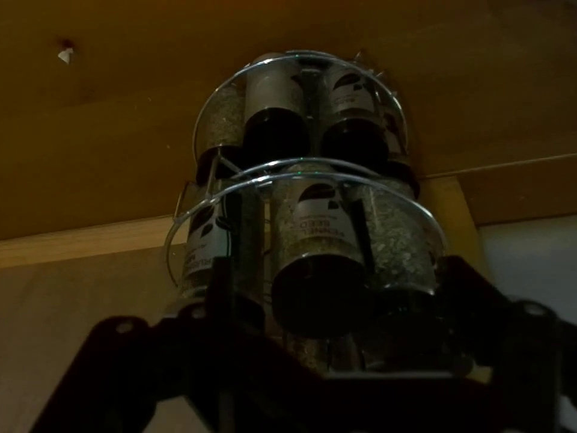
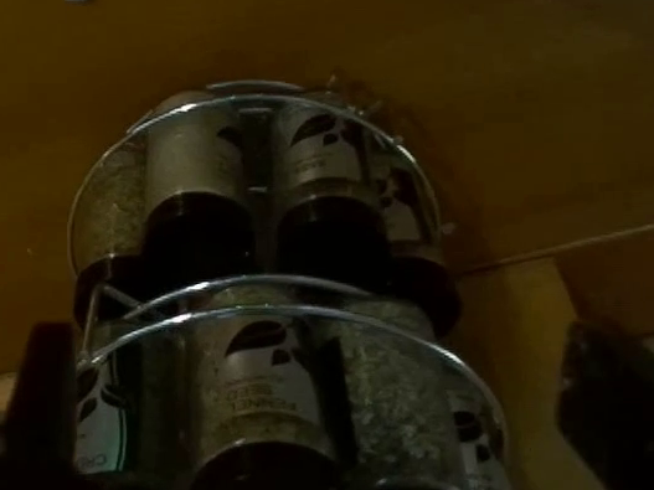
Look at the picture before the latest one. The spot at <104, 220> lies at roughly 49.9 cm from the camera.
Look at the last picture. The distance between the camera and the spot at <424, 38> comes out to 41.9 cm.
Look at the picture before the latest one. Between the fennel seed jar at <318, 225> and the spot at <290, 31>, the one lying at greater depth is the spot at <290, 31>.
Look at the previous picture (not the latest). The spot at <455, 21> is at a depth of 33.5 cm.
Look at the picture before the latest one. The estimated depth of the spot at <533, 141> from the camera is 41.0 cm.
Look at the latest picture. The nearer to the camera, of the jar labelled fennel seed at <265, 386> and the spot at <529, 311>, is the jar labelled fennel seed at <265, 386>.
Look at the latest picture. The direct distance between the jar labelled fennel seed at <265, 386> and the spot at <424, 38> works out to 21.6 cm.
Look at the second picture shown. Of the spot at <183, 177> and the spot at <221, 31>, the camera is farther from the spot at <221, 31>.
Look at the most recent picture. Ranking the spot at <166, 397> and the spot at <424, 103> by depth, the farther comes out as the spot at <424, 103>.
